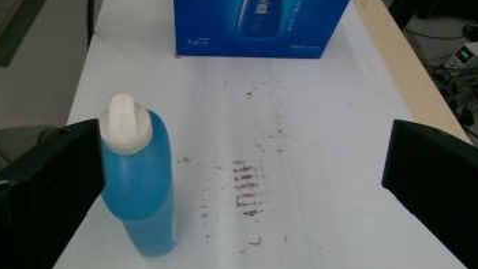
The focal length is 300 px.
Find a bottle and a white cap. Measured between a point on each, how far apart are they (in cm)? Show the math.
Bottle: pixel (138, 190), depth ≈ 19.4 cm
White cap: pixel (126, 129), depth ≈ 18.1 cm
Offset across the image ≈ 4.1 cm
Depth offset = 19.4 − 18.1 = 1.3 cm
Straight-line distance = √(offset across the image² + depth offset²) = √(4.1² + 1.3²) = 4.3 cm
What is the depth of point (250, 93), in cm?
45.4
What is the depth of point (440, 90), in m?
1.385
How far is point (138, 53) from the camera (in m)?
0.488
